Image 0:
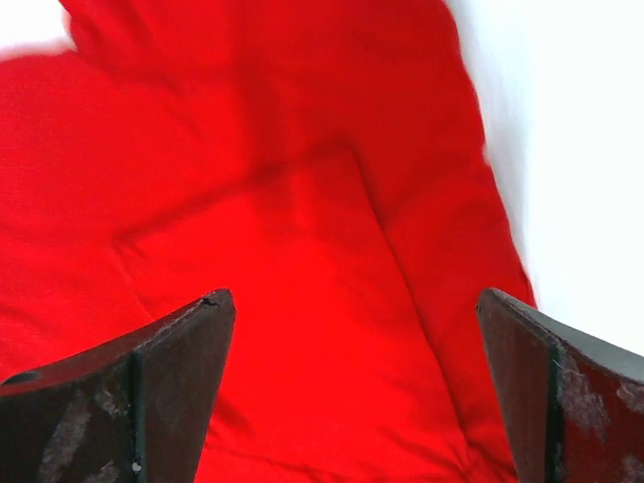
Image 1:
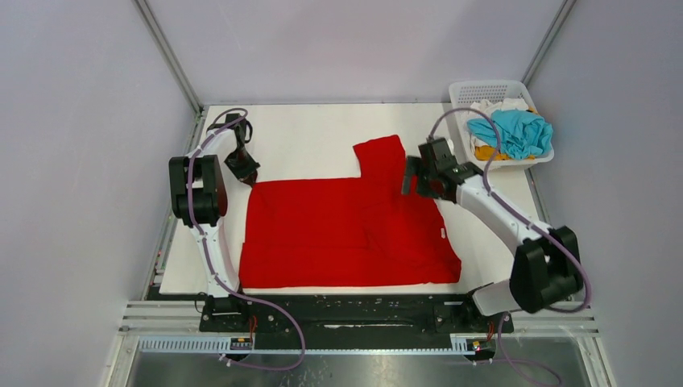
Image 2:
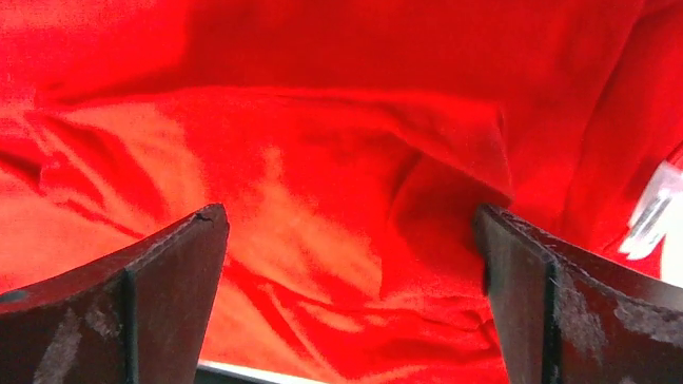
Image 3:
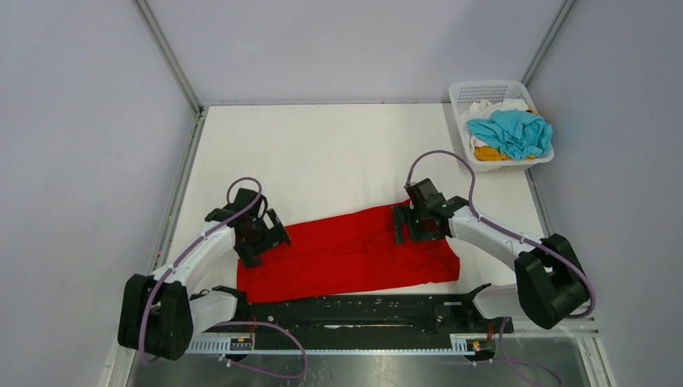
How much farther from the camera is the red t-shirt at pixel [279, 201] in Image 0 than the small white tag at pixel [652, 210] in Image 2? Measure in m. 0.098 m
